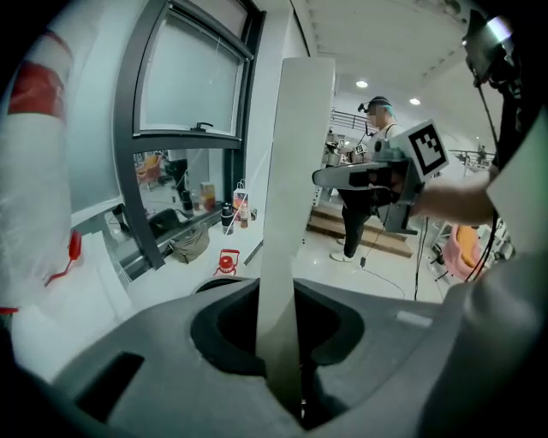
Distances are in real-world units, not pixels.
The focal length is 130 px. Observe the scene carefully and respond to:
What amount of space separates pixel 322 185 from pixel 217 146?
3.121 ft

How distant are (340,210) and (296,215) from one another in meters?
1.342

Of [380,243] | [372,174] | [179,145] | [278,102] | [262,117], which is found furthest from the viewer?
[380,243]

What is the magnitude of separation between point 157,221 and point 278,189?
1.017 m

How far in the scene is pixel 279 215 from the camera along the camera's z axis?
1.249m

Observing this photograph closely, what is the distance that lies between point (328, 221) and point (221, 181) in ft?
5.368

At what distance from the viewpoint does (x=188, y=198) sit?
1.050 m

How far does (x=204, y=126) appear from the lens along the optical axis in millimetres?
702

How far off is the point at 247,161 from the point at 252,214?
0.500m

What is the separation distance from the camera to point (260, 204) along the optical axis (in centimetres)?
125.7

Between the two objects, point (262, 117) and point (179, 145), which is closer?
point (179, 145)

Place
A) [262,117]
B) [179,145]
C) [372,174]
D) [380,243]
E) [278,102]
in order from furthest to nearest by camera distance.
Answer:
1. [380,243]
2. [262,117]
3. [278,102]
4. [179,145]
5. [372,174]

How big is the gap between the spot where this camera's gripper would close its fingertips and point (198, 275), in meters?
0.729

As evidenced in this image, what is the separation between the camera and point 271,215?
128.0cm

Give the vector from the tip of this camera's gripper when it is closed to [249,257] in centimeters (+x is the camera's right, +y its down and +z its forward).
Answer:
(-17.4, 23.3, 74.6)

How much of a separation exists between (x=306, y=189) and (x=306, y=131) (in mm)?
466

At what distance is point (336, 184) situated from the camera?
16.4 cm

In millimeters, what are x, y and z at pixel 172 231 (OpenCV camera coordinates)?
(-770, 121, 833)

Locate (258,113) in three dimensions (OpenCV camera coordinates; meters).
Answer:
(-0.134, -0.879, 0.934)

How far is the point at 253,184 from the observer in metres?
1.164

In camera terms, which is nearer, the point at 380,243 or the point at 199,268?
the point at 199,268

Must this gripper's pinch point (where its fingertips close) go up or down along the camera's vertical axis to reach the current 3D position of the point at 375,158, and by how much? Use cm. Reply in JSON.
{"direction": "up", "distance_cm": 14.6}

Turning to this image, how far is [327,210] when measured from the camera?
2.108 meters

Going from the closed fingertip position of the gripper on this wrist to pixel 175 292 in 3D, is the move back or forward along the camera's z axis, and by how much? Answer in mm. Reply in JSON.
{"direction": "forward", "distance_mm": 389}

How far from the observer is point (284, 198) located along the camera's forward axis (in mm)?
1158

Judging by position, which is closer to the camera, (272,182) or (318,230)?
(272,182)

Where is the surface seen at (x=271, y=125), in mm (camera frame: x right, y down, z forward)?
(-23, -752, 946)
